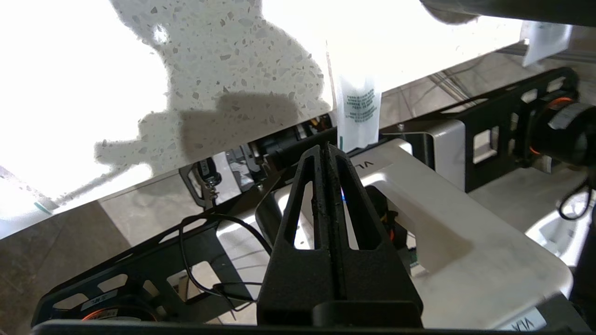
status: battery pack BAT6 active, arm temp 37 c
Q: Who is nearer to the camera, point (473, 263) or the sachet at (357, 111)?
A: The sachet at (357, 111)
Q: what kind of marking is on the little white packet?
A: it has a few lines of small green printed text.
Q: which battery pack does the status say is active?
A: BAT6
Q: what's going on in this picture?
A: a black robot gripper is held over the edge of a brightly lit speckled surface with a small white packet on it, with other robot parts and cables below.
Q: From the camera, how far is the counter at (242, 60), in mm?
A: 169 mm
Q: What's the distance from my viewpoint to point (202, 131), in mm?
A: 179 mm
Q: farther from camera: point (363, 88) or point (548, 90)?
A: Point (548, 90)
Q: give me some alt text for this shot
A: wrist camera view of a black gripper near a white packet at the edge of a pale countertop.
